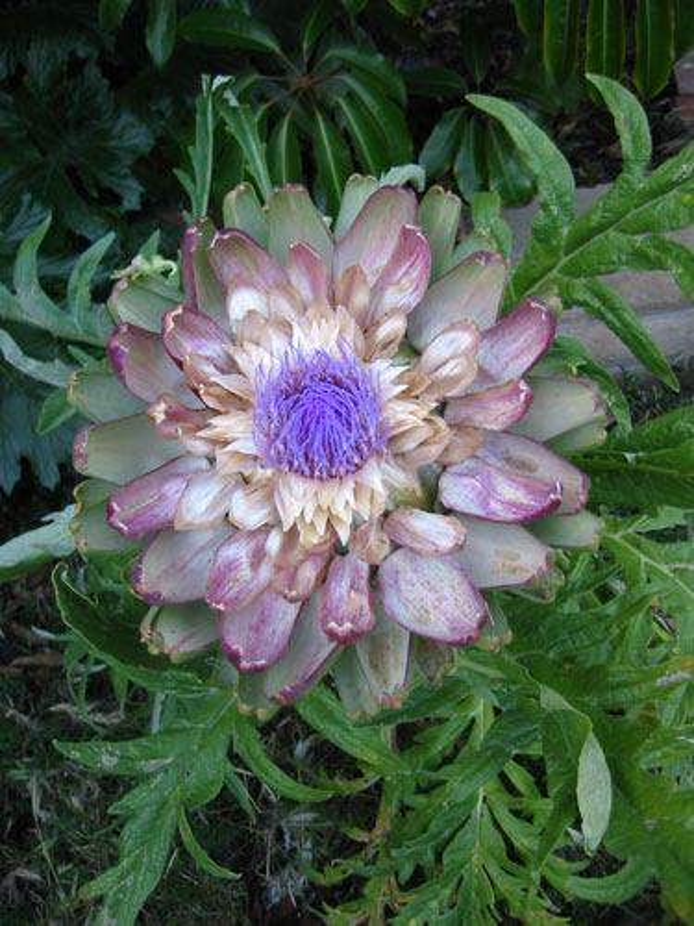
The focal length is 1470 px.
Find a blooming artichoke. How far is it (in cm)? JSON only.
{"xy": [328, 441], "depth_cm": 42.0}
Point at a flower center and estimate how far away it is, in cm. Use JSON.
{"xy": [317, 413], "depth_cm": 42.4}
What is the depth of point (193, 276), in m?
0.43
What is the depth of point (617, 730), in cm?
42.0
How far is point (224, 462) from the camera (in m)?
0.42
